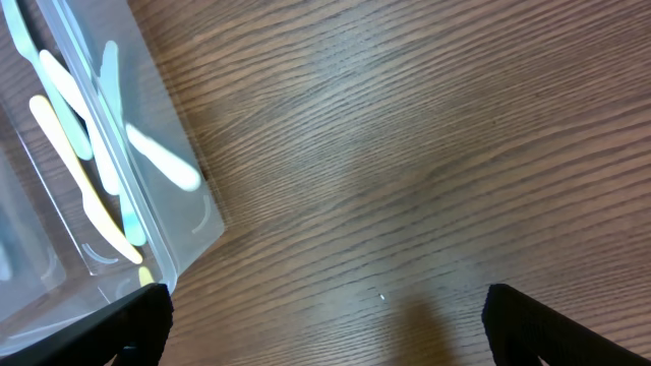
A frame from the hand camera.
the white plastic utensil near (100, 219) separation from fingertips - 29.2 cm.
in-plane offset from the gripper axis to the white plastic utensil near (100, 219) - Left: 20.7 cm / down: 8.6 cm.
